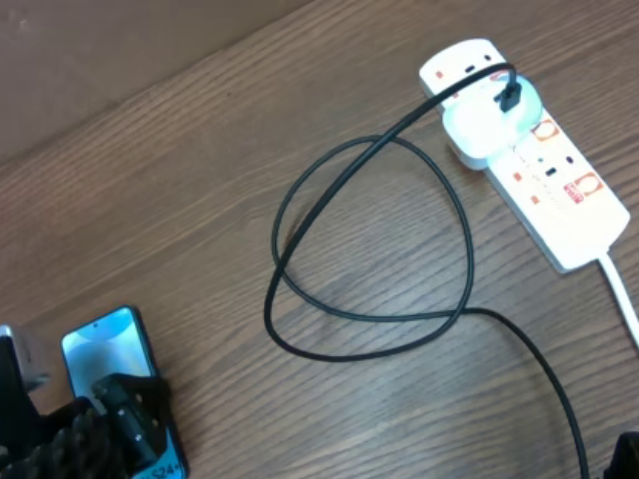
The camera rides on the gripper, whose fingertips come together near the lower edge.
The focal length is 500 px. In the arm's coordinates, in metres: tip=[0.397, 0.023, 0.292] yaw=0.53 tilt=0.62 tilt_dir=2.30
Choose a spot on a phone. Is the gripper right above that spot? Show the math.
Phone: at (106, 347)
Going straight down, the gripper lands at: (424, 386)
Offset right in the picture ~ -0.269 m
Offset up in the picture ~ 0.029 m
Picture right, in the arm's axes = (cos(yaw), sin(yaw)) = (cos(0.53), sin(0.53)) = (0.863, 0.506)
Picture up, in the arm's axes = (-sin(yaw), cos(yaw)) = (-0.506, 0.863)
Move = offset right * picture right + offset up * picture up = -0.269 * (0.863, 0.506) + 0.029 * (-0.506, 0.863) = (-0.247, -0.111) m
Goal = tip + move = (0.397, 0.023) + (-0.247, -0.111) = (0.150, -0.088) m
Distance to move = sqrt((-0.247)**2 + (-0.111)**2) = 0.271 m
Lined up (within 0.02 m)? 0.271 >= 0.02, so no
